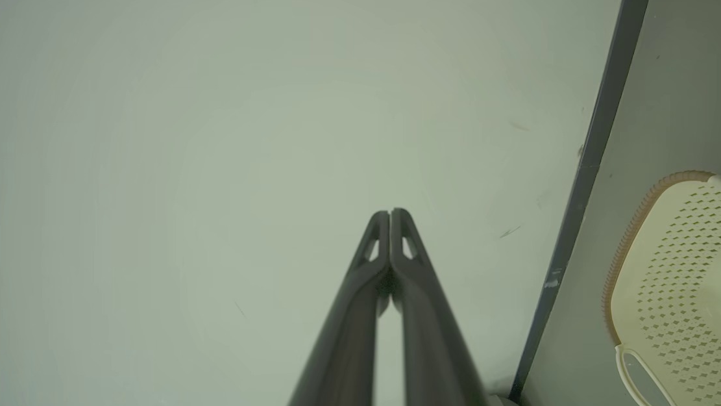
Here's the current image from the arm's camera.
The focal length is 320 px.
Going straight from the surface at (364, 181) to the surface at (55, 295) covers 698 millimetres.
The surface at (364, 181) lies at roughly 598 millimetres from the camera.
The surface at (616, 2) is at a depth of 454 millimetres.
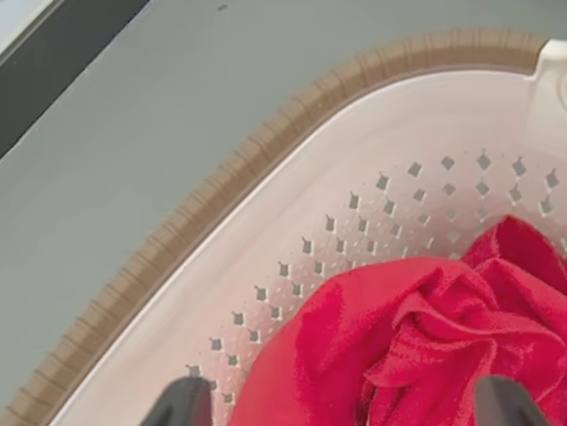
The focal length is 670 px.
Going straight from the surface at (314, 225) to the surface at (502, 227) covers 71 millimetres.
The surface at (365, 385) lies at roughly 211 millimetres from the camera.
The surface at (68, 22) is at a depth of 456 millimetres.
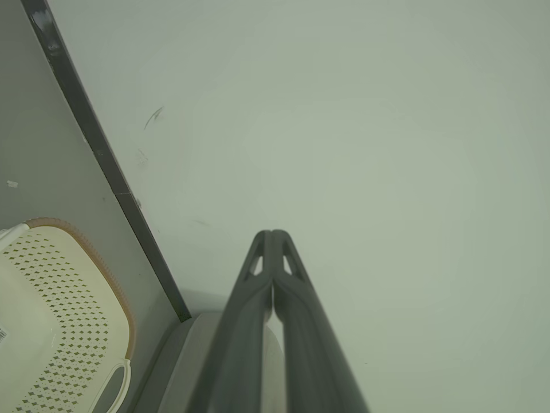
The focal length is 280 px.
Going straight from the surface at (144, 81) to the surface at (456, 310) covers 884 millimetres.
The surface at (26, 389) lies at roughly 412 millimetres from the camera.
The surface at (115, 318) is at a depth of 473 millimetres.
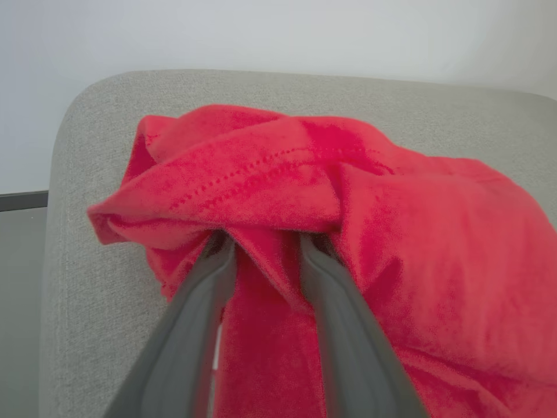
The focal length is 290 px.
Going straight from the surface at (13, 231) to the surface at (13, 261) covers 59 millimetres.
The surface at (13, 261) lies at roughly 437 millimetres from the camera.
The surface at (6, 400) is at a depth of 334 millimetres.
